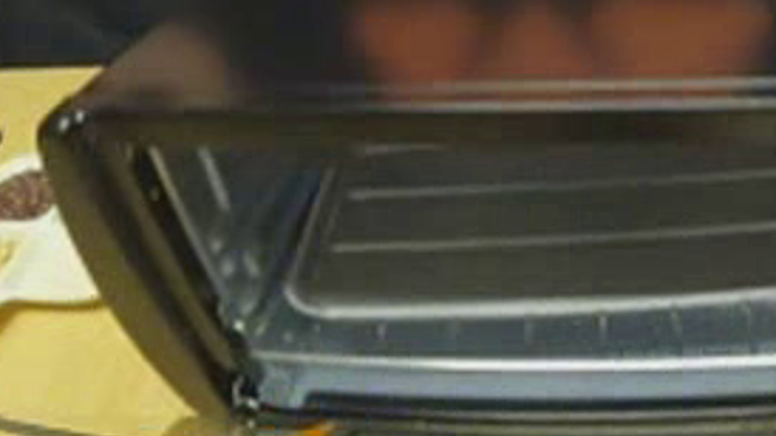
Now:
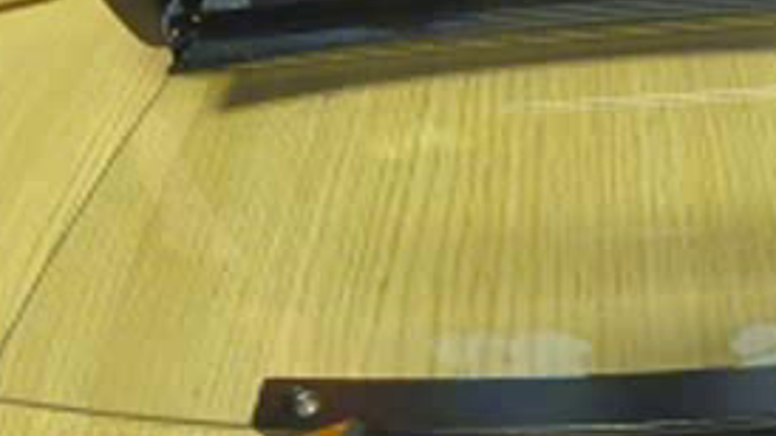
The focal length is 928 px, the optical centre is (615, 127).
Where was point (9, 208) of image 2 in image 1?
out of view
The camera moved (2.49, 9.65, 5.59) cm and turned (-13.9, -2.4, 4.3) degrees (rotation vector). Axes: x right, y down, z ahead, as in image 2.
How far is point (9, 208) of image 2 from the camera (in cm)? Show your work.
In image 1: out of view, so can't triangulate
Estimated depth: about 28.5 cm
